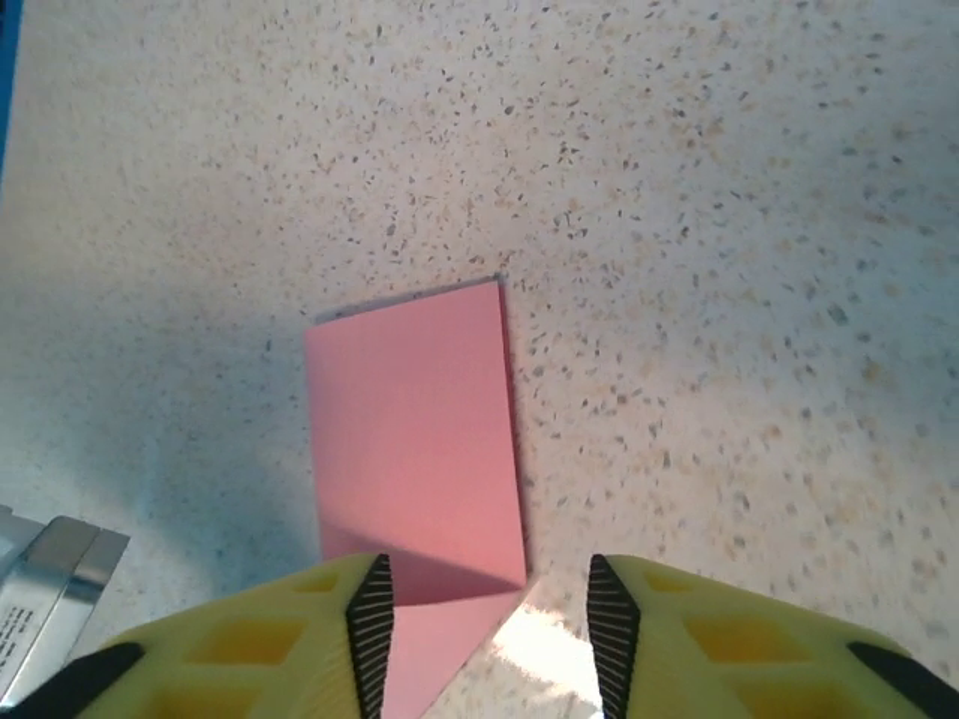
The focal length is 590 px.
Would you say the pink paper located at (414, 463) is left or right of the gripper?
Left
What distance separates the pink paper located at (414, 463) from the camera?
8.5 inches
